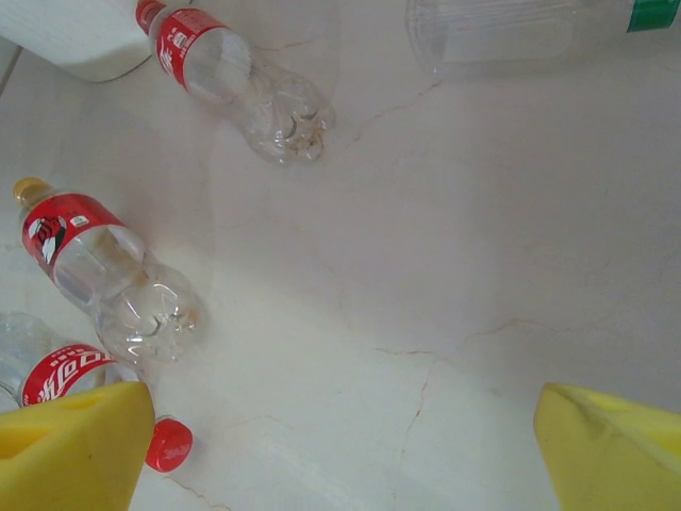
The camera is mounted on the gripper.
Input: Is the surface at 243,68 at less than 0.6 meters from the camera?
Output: Yep
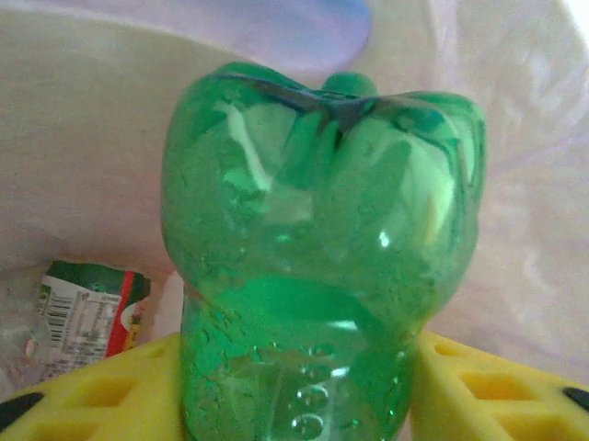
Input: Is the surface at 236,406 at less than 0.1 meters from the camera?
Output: Yep
